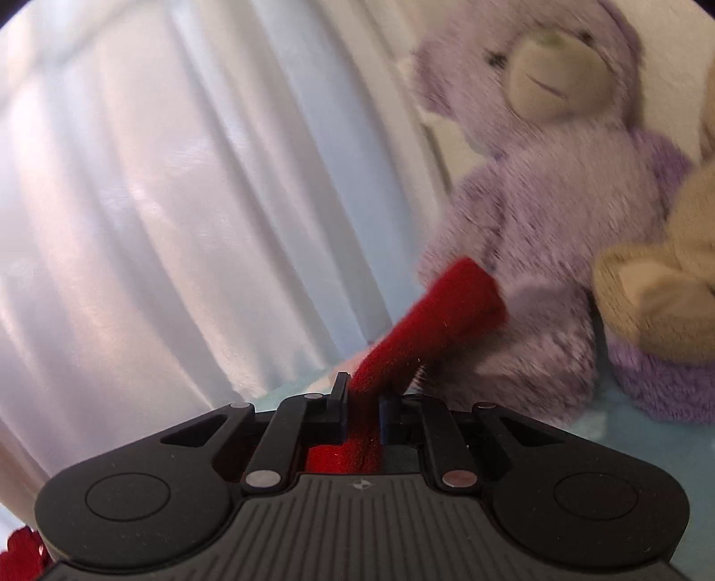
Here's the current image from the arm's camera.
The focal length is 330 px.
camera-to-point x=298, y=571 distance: 1.4 inches
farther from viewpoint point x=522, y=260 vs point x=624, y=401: point x=522, y=260
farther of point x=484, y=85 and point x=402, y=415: point x=484, y=85
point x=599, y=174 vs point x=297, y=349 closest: point x=599, y=174
